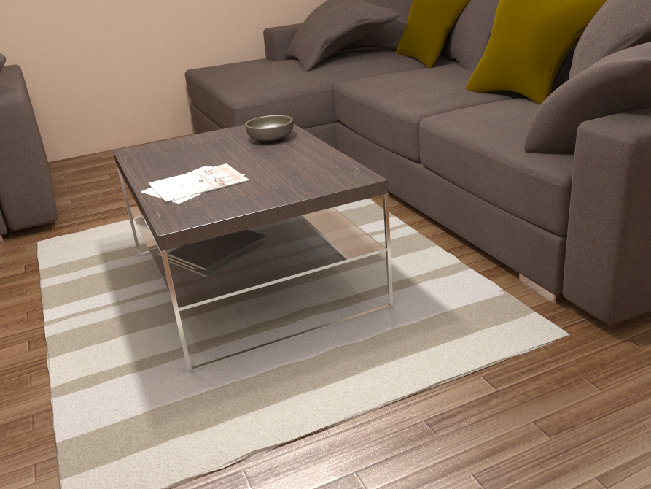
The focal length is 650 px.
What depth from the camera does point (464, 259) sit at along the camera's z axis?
297cm

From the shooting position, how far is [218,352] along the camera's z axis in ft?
8.07

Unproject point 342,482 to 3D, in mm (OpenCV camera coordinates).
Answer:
(48, 679, 1843)

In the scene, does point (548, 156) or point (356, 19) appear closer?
point (548, 156)

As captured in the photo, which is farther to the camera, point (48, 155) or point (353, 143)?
point (48, 155)

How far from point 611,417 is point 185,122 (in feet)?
13.4

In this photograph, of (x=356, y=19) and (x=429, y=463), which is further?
(x=356, y=19)

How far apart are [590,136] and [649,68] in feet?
0.88

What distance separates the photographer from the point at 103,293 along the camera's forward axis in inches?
116

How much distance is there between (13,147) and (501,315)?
2.61 m

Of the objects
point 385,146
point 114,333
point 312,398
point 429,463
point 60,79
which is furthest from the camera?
point 60,79

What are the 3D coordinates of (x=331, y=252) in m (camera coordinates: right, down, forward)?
(0.02, 0.03, 2.55)

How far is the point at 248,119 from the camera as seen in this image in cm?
385

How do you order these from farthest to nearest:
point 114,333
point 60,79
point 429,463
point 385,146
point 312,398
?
point 60,79, point 385,146, point 114,333, point 312,398, point 429,463

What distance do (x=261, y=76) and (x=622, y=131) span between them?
8.58ft

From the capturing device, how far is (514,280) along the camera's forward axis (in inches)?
109

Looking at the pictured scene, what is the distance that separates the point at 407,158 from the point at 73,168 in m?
2.60

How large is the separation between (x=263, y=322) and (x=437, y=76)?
6.45 feet

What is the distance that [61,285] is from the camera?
3.06 metres

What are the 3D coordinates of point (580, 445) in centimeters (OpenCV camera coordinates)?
(75, 59, 189)

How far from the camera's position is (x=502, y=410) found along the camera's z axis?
2.05 metres

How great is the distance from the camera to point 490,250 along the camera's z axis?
9.35 ft

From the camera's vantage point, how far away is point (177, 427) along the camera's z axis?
6.90ft
